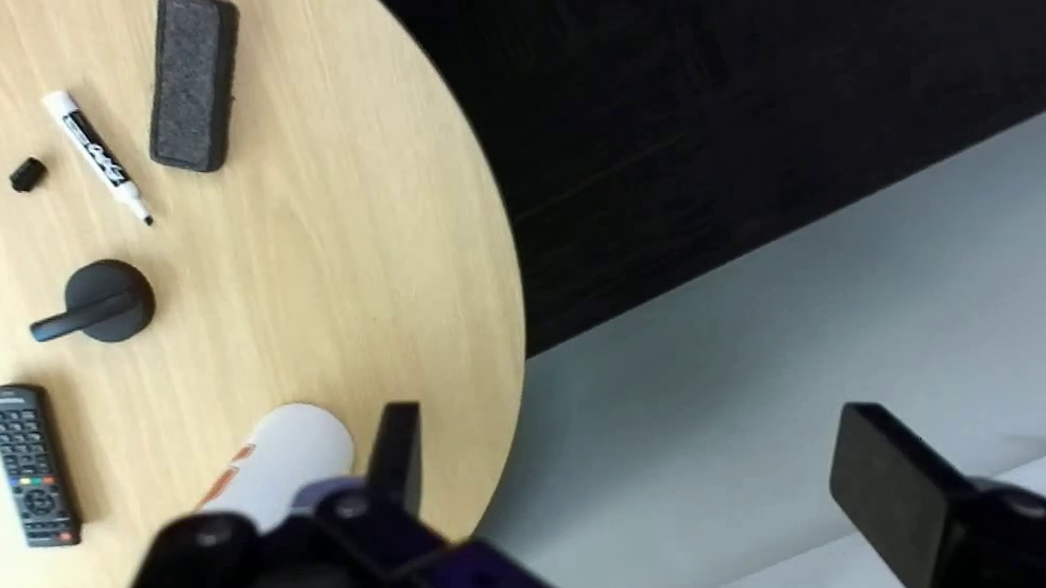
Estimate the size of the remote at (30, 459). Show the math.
True size ≈ 15.6 cm
Endpoints: (11, 384), (53, 545)
Apparent size = √((53 − 11)² + (545 − 384)²) = 166 px
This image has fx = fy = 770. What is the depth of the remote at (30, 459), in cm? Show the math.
Distance from the camera = focal length × true size / apparent size = 770 × 15.6 / 166 = 72.4 cm
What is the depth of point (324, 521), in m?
0.11
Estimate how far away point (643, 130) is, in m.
1.30
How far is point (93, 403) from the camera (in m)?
0.69
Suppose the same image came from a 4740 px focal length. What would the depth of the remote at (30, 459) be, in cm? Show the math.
Distance from the camera = focal length × true size / apparent size = 4740 × 15.6 / 166 = 445.4 cm
